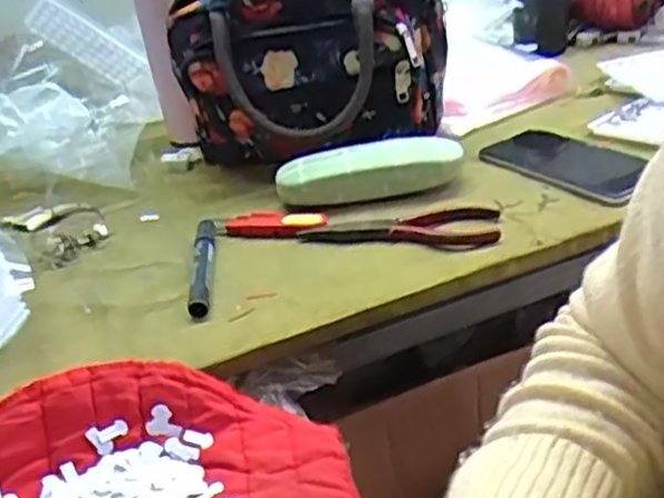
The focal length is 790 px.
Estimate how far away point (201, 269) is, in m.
0.588
